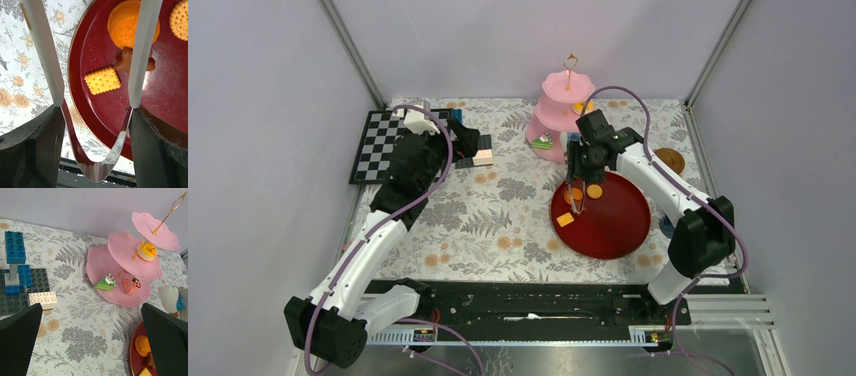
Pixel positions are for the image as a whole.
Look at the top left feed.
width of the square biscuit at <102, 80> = 3.4 cm
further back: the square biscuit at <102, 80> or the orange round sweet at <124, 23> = the square biscuit
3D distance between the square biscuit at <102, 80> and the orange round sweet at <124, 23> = 9.0 cm
